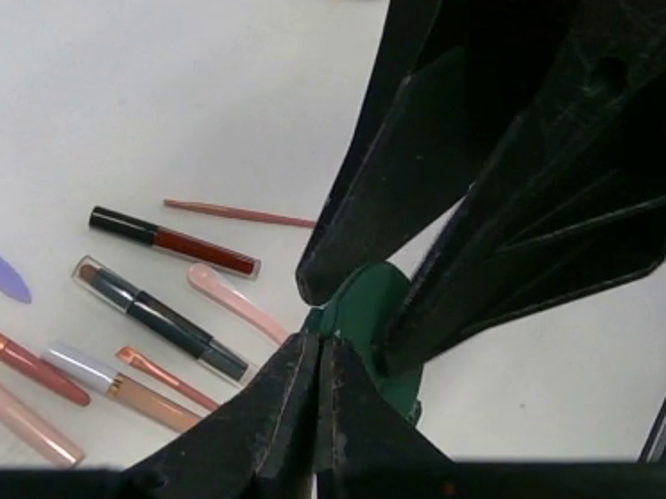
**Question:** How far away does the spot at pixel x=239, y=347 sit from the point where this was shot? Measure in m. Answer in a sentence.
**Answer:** The spot at pixel x=239, y=347 sits 0.413 meters from the camera.

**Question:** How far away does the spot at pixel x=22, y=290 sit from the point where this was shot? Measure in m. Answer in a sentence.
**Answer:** The spot at pixel x=22, y=290 sits 0.380 meters from the camera.

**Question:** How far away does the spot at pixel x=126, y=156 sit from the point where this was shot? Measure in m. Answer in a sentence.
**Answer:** The spot at pixel x=126, y=156 sits 0.445 meters from the camera.

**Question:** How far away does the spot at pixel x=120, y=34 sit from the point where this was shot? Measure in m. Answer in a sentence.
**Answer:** The spot at pixel x=120, y=34 sits 0.488 meters from the camera.

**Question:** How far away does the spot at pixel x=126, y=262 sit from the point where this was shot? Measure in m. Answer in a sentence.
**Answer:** The spot at pixel x=126, y=262 sits 0.412 meters from the camera.

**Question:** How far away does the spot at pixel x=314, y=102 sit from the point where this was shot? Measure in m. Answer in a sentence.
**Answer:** The spot at pixel x=314, y=102 sits 0.525 meters from the camera.

